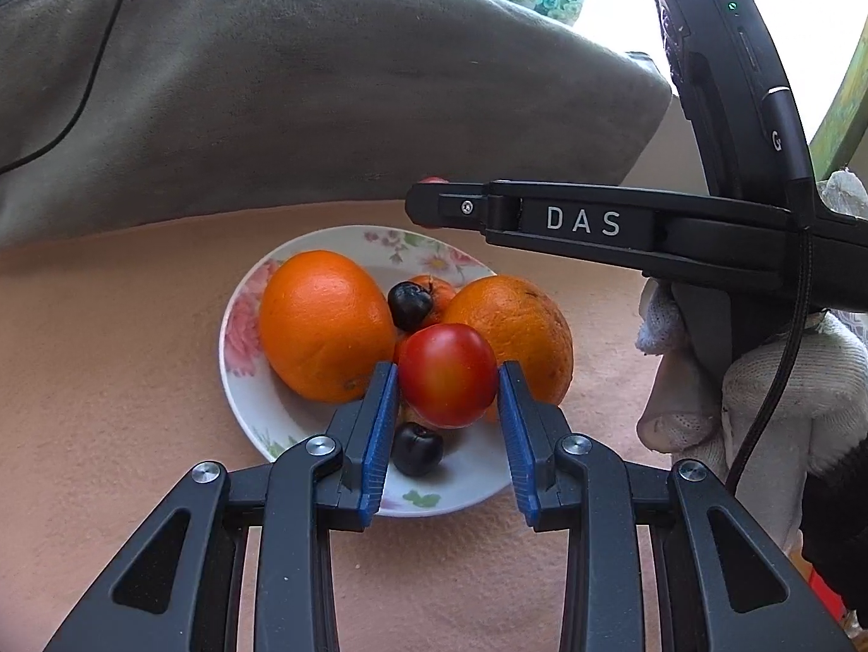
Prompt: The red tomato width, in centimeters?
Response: About 2.9cm, judging by the image.

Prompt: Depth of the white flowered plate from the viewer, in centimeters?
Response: Its depth is about 16.0cm.

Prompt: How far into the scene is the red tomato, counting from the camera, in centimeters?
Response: It's roughly 10.7cm from the lens.

